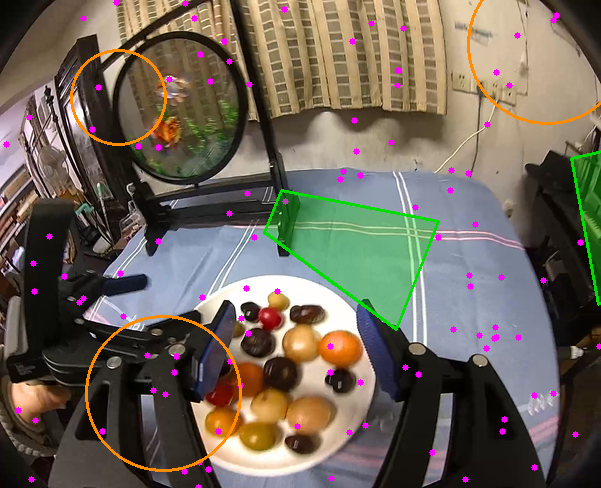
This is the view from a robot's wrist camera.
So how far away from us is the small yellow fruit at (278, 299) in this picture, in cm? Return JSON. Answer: {"result_cm": 29.8}
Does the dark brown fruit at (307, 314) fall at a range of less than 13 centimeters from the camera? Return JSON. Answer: {"result": false}
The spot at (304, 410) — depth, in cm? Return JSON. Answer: {"result_cm": 18.6}
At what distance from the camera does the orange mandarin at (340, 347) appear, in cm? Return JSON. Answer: {"result_cm": 21.9}
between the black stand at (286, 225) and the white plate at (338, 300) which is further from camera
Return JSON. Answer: {"result": "black stand"}
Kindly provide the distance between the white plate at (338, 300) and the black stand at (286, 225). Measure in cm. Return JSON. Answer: {"result_cm": 17.9}
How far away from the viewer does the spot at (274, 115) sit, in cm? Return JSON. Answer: {"result_cm": 78.4}
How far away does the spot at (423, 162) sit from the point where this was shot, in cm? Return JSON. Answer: {"result_cm": 88.0}
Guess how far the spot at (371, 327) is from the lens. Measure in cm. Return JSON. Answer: {"result_cm": 9.8}
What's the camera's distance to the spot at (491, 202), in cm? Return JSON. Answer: {"result_cm": 37.3}
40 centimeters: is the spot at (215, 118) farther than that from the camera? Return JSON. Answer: {"result": false}
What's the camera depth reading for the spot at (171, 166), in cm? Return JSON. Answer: {"result_cm": 38.7}
